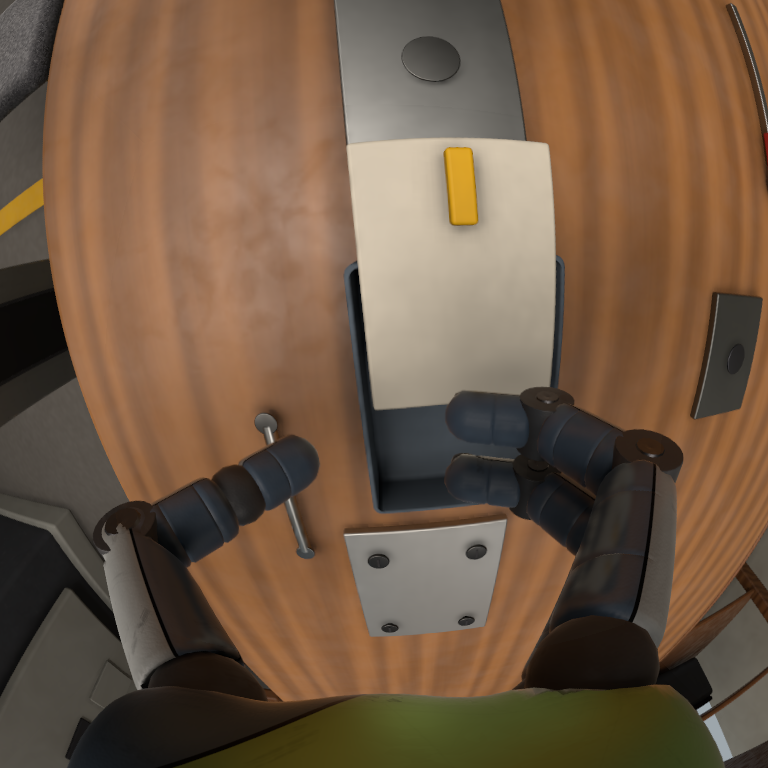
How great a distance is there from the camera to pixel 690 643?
2.907ft

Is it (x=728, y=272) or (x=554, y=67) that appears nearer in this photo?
(x=554, y=67)

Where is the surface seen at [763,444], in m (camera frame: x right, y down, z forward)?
(0.460, 0.073, 0.249)

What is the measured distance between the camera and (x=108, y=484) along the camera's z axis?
1.343 m

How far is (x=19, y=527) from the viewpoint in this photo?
125.9cm

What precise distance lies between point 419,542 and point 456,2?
0.375 metres

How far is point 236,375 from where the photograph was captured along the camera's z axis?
0.706 ft

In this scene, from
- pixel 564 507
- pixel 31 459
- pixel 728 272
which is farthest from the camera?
pixel 31 459

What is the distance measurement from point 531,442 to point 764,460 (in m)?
0.485

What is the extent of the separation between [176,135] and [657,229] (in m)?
0.316

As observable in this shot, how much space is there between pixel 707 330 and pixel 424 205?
0.252 m

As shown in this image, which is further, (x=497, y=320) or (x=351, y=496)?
(x=351, y=496)

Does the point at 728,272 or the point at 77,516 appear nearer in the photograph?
the point at 728,272

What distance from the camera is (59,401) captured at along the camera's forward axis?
117.0 cm

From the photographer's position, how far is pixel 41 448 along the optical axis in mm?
1282

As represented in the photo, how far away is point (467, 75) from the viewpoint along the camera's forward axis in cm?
13.9

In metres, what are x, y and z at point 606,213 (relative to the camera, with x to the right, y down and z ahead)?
(0.139, -0.106, 0.174)

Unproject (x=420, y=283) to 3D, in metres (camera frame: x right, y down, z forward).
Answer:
(0.016, -0.045, 0.156)

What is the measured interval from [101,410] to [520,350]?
307 mm

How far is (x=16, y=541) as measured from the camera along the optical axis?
45.23 inches

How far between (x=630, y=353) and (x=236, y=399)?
0.274m

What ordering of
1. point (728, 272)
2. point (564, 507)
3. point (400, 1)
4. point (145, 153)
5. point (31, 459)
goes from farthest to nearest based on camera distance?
point (31, 459) > point (728, 272) > point (145, 153) > point (400, 1) > point (564, 507)

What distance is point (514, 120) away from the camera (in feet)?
0.488
